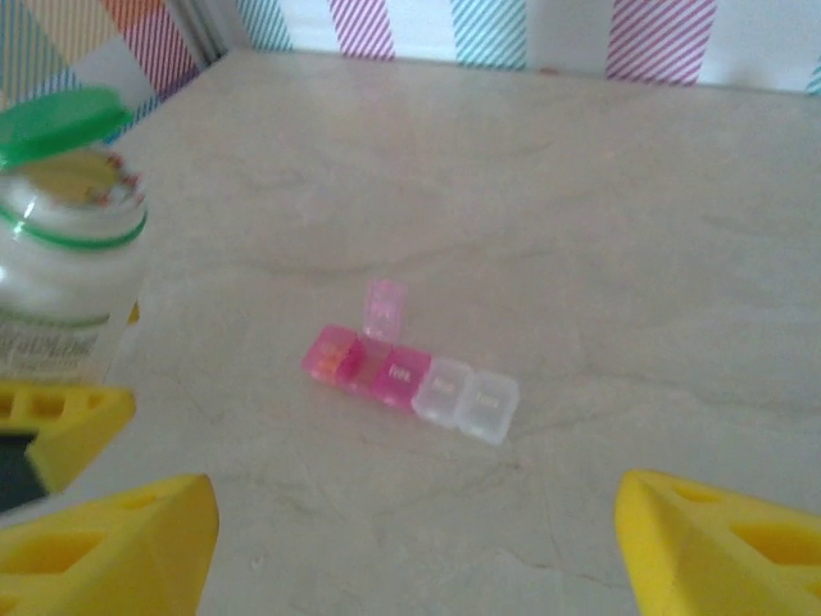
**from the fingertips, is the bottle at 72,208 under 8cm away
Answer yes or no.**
no

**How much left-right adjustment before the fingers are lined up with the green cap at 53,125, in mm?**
left by 92mm

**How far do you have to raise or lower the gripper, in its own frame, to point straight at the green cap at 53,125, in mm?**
up by 58mm

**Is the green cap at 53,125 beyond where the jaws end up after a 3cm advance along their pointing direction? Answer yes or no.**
yes

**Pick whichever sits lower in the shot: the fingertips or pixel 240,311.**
the fingertips

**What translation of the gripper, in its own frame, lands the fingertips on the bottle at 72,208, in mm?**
left by 91mm, up by 38mm, forward by 64mm

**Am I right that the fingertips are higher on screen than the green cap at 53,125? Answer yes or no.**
no

